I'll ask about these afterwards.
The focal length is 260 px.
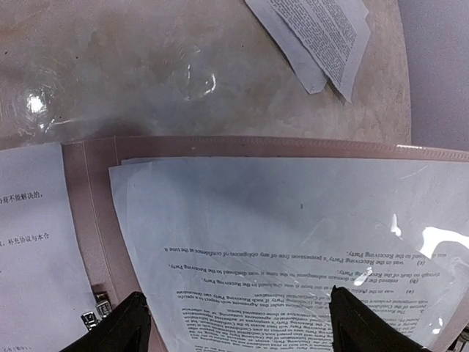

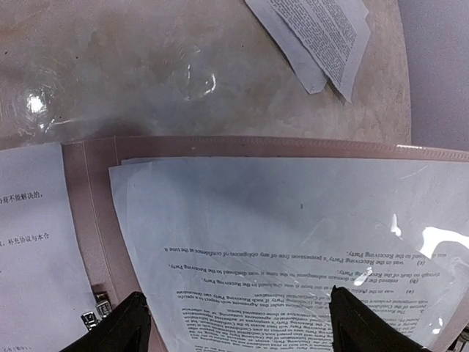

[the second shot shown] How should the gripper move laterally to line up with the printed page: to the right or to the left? right
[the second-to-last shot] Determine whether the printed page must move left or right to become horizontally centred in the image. left
